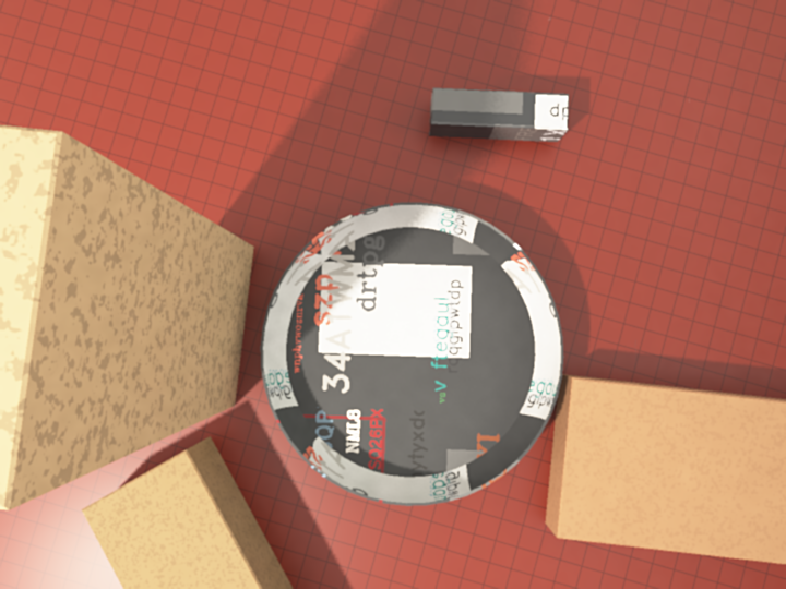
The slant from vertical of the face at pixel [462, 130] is 1 degree.
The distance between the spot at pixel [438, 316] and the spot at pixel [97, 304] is 18.5 centimeters.
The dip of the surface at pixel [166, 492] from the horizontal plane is 0 degrees.
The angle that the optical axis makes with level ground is 87 degrees.
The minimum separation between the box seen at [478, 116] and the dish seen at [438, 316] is 3.9 centimeters.
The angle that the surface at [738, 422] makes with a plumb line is 90 degrees.
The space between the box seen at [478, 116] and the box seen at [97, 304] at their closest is 10.5 centimeters.
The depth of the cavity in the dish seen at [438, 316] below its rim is 2.2 centimeters.
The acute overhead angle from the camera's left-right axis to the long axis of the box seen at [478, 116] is 3 degrees.
